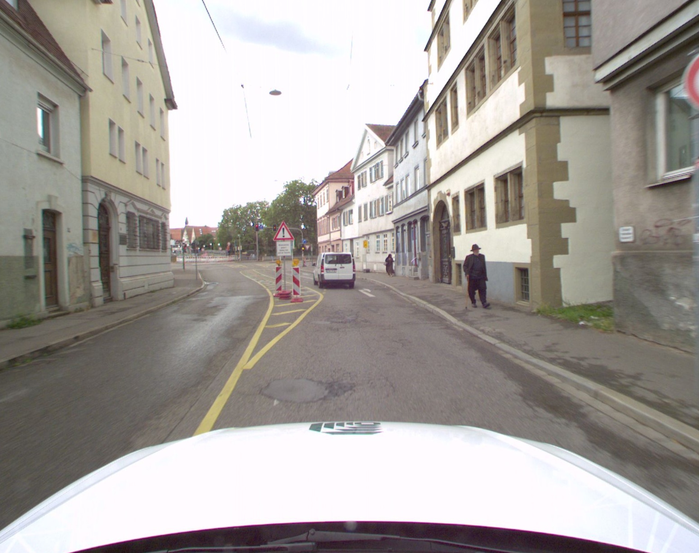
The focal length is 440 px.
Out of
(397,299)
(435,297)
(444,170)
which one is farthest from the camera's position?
(444,170)

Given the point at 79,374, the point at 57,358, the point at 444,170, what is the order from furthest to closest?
the point at 444,170
the point at 57,358
the point at 79,374

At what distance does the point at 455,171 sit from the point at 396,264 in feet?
48.8

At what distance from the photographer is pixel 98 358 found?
23.9 feet

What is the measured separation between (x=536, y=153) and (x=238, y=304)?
10.5 meters

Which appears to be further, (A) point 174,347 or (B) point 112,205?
(B) point 112,205

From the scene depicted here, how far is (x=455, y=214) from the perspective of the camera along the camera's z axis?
56.6ft

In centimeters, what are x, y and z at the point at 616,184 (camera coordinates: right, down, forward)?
(444, -153, 732)

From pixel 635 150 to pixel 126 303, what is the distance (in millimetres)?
16586

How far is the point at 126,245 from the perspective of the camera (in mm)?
18600

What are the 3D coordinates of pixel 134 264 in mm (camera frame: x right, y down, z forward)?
(-9813, -569, 19553)

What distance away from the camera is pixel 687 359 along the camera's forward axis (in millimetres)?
5731

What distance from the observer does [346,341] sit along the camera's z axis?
8238 millimetres

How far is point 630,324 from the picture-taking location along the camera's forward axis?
716 centimetres

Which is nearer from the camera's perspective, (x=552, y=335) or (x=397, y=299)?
(x=552, y=335)

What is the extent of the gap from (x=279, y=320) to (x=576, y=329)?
6614 mm

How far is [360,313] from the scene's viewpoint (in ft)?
40.7

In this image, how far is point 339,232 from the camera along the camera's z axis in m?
51.6

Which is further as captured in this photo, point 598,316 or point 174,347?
point 598,316

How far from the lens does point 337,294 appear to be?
62.1 ft

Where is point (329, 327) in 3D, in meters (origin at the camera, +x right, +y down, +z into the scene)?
(-0.47, 1.12, 9.90)

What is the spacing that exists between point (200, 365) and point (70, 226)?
9.59 meters

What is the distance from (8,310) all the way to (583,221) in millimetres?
13617
